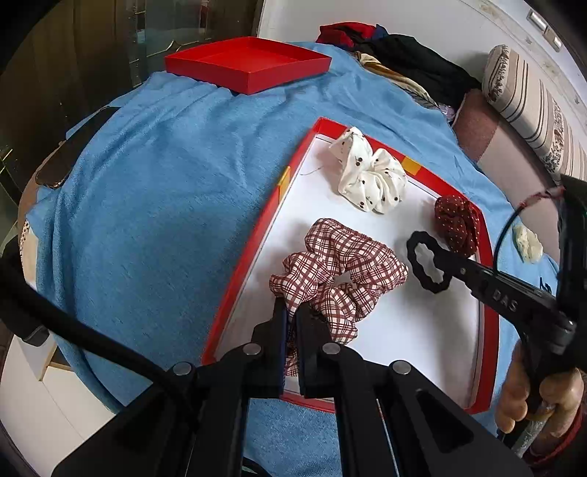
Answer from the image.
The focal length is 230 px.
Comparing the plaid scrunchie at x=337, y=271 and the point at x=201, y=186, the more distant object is the point at x=201, y=186.
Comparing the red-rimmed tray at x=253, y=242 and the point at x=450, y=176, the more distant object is the point at x=450, y=176.
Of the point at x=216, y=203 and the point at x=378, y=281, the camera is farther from the point at x=216, y=203.
